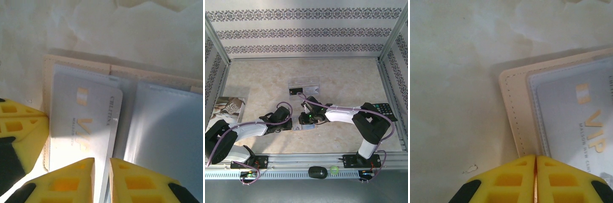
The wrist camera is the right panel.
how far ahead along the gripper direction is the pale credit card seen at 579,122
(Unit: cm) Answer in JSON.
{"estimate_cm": 1.6}
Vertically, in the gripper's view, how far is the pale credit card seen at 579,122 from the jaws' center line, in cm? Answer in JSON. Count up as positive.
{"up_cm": 1.7}
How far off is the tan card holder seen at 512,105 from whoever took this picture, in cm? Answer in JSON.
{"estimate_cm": 8.9}
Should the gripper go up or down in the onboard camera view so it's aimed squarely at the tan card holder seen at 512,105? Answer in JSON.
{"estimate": "up"}
